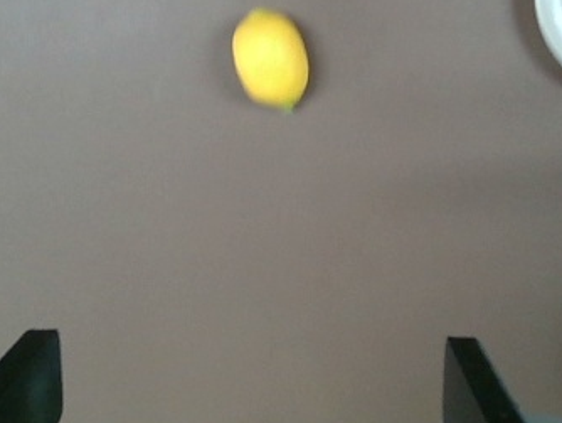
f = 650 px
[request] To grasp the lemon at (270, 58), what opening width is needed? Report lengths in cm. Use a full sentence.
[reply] The true width of the lemon at (270, 58) is 6.3 centimetres.
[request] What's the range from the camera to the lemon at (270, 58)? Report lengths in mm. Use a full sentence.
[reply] Seen from the camera, the lemon at (270, 58) lies at a depth of 556 millimetres.
